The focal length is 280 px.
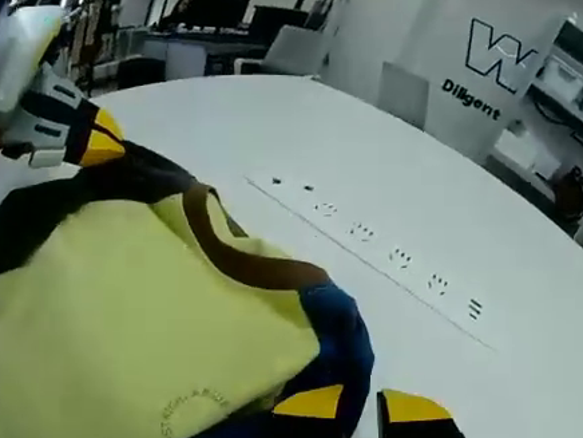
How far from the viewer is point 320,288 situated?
6.02 inches

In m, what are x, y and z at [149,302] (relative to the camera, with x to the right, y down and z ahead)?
(-0.087, 0.044, 0.147)

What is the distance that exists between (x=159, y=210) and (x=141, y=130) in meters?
0.200

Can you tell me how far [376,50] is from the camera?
185.9 centimetres

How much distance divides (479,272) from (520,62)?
2.279m

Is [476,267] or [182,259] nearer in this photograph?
[182,259]

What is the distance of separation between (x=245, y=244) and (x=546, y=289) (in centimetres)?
37.7

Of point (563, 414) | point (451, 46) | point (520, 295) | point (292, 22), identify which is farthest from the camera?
point (292, 22)

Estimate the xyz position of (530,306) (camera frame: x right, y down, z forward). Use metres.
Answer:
(0.263, 0.091, 0.220)

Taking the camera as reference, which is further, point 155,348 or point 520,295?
point 520,295

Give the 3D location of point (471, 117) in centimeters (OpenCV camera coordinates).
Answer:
(135.4, -87.4, 181.1)

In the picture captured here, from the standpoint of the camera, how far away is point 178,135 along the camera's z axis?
1.105 feet

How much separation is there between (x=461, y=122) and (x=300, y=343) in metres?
2.347

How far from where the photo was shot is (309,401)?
0.085 meters

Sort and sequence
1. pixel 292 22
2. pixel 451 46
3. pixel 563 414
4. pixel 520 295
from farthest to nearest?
pixel 292 22
pixel 451 46
pixel 520 295
pixel 563 414

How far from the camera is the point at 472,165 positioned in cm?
60.2

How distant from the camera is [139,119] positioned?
0.364 meters

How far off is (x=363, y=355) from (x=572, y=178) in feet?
6.727

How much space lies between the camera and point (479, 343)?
170 mm

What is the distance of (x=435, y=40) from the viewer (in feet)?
5.760

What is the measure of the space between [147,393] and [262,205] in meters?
0.181

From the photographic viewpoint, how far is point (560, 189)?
1168 mm

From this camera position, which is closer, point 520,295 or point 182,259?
point 182,259
